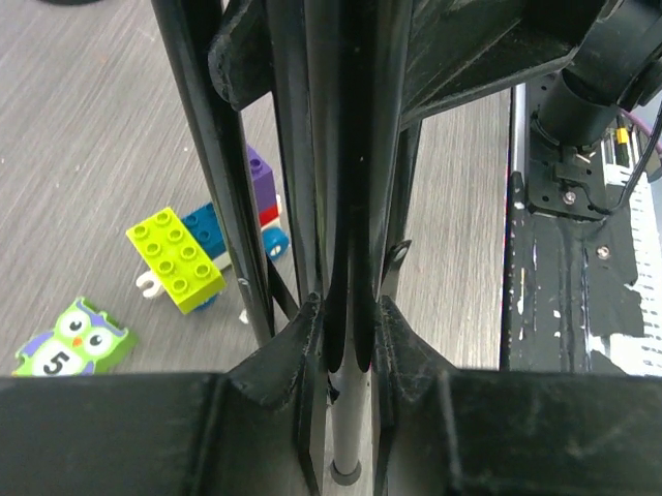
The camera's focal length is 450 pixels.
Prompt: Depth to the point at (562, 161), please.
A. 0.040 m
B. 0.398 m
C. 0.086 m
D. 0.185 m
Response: B.

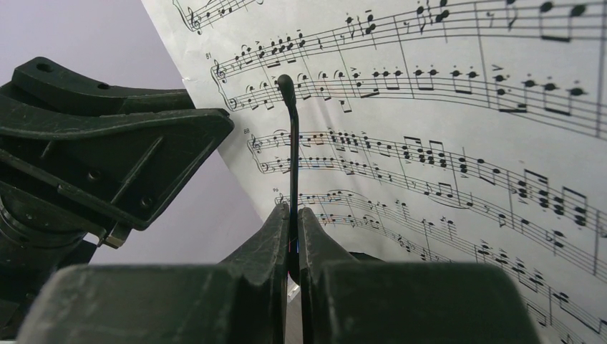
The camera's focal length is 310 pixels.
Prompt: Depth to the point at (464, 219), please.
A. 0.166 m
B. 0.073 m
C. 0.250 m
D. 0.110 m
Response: D.

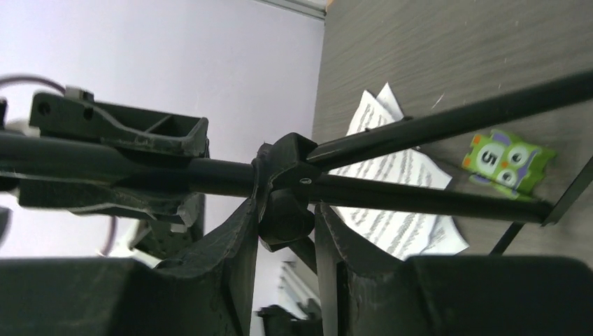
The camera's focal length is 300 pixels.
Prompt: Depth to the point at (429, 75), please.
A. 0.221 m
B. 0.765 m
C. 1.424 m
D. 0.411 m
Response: D.

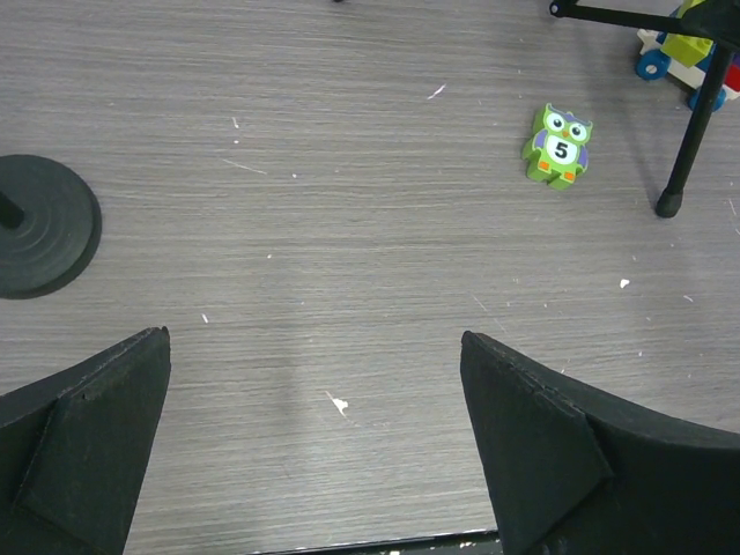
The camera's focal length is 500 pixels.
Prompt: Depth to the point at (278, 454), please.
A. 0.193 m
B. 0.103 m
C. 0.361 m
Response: C.

